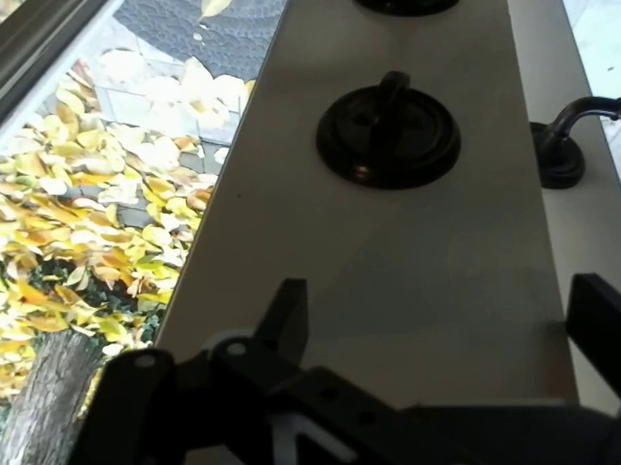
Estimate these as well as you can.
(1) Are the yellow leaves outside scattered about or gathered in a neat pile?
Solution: The yellow leaves are scattered about on the ground.
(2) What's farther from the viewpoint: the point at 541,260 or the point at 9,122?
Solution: the point at 9,122
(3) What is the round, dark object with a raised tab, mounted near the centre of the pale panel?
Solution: A deadbolt thumb-turn
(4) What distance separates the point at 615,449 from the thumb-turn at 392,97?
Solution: 0.162 meters
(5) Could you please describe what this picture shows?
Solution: The picture shows a pale door with dark round hardware and a dark lever handle, with black gripper parts in the foreground and yellow fallen leaves visible outside.
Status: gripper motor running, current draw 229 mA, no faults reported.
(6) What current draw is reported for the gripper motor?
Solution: The reported current draw of the gripper motor is 229 mA.
